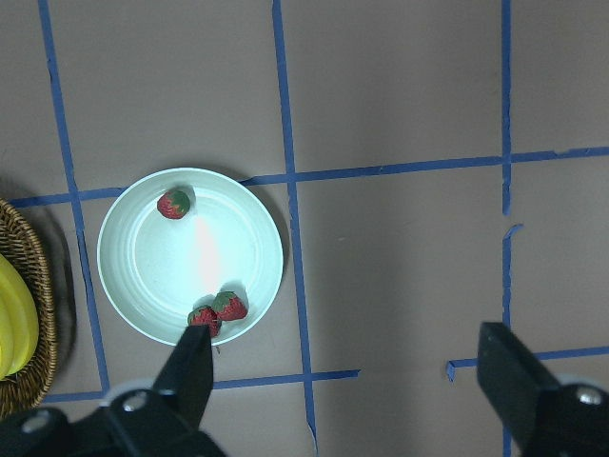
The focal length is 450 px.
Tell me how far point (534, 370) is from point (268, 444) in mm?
498

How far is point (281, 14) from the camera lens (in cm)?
45.9

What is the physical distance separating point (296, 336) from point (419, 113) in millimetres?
286

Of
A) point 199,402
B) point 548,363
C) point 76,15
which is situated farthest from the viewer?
point 548,363

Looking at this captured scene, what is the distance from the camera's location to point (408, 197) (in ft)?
1.621

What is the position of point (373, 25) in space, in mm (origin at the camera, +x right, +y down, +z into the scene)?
(64, -210, 462)

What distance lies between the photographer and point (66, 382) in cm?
52.3

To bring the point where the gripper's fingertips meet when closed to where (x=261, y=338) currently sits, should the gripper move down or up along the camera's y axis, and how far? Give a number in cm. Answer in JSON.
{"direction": "down", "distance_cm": 9.1}

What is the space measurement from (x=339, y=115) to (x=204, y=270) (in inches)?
8.92

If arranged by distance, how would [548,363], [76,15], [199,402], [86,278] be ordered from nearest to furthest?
[199,402], [76,15], [86,278], [548,363]

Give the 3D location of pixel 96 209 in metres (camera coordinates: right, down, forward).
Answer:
(-0.236, -0.019, 0.488)

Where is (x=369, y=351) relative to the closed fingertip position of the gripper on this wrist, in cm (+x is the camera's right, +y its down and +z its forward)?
(5.7, 10.9, 36.6)

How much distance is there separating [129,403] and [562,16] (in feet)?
1.783

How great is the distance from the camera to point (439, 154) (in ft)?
1.598

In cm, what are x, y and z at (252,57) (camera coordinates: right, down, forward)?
(-6.2, -17.7, 46.5)

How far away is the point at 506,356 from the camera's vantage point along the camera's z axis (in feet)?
0.406

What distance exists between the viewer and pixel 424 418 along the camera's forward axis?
54.2cm

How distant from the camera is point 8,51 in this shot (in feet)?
1.502

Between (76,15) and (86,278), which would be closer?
(76,15)

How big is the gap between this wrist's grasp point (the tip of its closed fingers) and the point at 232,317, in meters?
0.342

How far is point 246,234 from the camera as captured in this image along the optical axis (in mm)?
492

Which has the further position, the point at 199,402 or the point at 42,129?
the point at 42,129

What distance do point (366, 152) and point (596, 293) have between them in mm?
318

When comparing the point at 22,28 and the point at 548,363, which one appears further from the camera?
the point at 548,363

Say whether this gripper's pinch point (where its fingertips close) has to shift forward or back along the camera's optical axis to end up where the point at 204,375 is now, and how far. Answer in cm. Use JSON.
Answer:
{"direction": "back", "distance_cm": 2.5}

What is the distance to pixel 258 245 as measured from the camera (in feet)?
1.612

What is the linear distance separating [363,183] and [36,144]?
353 mm
